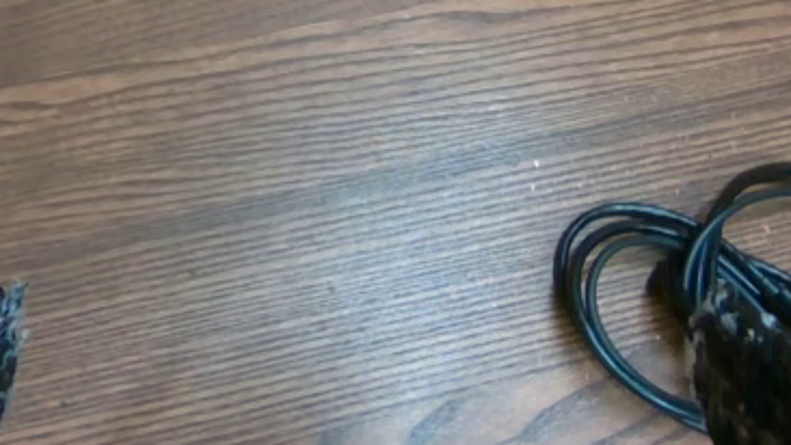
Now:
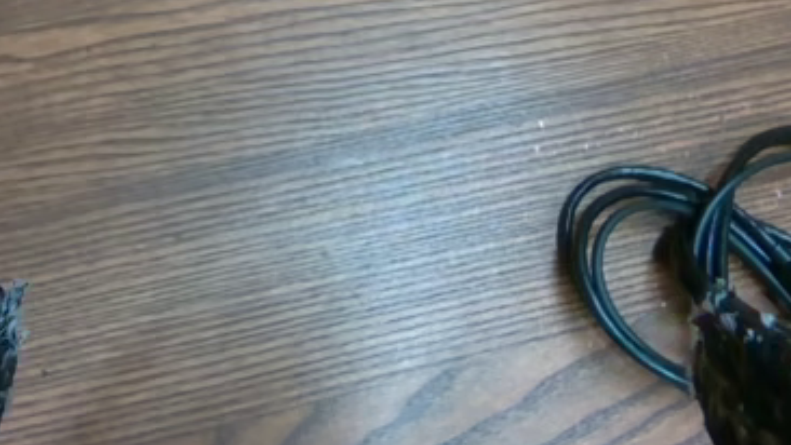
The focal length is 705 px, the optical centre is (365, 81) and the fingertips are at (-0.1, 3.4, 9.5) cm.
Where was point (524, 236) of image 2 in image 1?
[522, 271]
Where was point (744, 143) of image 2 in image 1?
[731, 180]
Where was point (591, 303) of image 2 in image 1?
[586, 336]
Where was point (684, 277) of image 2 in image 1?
[676, 309]
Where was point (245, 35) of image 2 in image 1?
[256, 82]
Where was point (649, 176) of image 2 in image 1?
[641, 212]
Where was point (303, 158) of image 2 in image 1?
[311, 198]
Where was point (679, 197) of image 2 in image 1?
[670, 232]
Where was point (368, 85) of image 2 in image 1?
[372, 128]
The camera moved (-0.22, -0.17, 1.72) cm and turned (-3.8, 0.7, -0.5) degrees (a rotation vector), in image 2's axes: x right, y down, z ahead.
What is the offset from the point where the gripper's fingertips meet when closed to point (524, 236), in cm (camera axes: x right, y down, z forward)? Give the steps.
Match in image 1: (522, 271)
Lens distortion: small
Without the rotation = (522, 271) rotated by (3.8, -0.7, 0.5) degrees = (509, 223)
Shift in x = 509 - 524 = -15 px
Pixels from centre = 509 - 365 = 144 px
Depth = (focal length × move right - pixels from centre × move ahead) / shift = (705 × (-0.22) - 144 × 1.72) / (-15) = (-155.1 - 247.68) / (-15) = -402.78 / (-15) = 26.9 cm
Right of the camera = (x - centre x) × depth / focal length = (524 - 365) × 26.9 / 705 = 6.1 cm
Down from the camera = (y - centre y) × depth / focal length = (236 - 81) × 26.9 / 705 = 5.9 cm
From the fingertips = (right, down, depth) - fingertips = (6.1, 5.9, 26.9) - (-0.1, 3.4, 9.5) = (6.2, 2.5, 17.4) cm
If I closed now, would that point be between the fingertips? no
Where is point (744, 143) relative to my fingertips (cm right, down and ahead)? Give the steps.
Match in image 1: (731, 180)
Lens distortion: small
Without the rotation = (731, 180) rotated by (3.8, -0.7, 0.5) degrees = (717, 135)
Shift in x = 717 - 744 = -27 px
Pixels from centre = 717 - 365 = 352 px
Depth = (focal length × move right - pixels from centre × move ahead) / shift = (705 × (-0.22) - 352 × 1.72) / (-27) = (-155.1 - 605.44) / (-27) = -760.54 / (-27) = 28.2 cm
Right of the camera = (x - centre x) × depth / focal length = (744 - 365) × 28.2 / 705 = 15.2 cm
Down from the camera = (y - centre y) × depth / focal length = (143 - 81) × 28.2 / 705 = 2.5 cm
From the fingertips = (right, down, depth) - fingertips = (15.2, 2.5, 28.2) - (-0.1, 3.4, 9.5) = (15.3, -0.9, 18.7) cm
If I closed now, would that point be between the fingertips? no
